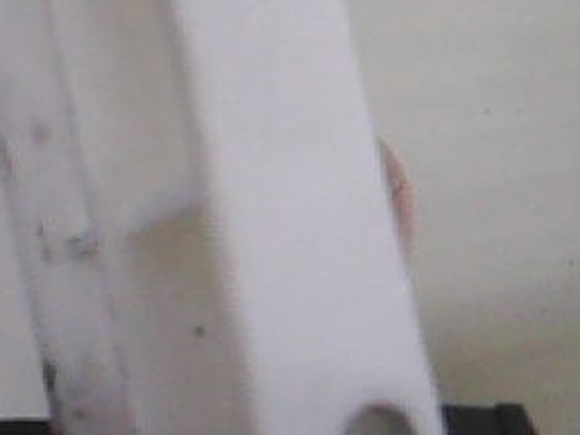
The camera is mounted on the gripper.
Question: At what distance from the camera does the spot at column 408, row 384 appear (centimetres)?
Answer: 7.0 cm

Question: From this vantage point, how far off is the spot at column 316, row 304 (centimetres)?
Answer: 6.9 cm

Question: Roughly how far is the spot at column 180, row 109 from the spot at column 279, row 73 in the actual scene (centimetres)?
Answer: 0.7 cm

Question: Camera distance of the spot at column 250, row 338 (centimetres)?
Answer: 6.7 cm

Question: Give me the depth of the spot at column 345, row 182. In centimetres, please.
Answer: 7.3 cm

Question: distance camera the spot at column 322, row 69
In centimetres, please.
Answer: 7.4 cm

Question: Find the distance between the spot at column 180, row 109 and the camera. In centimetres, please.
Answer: 7.3 cm

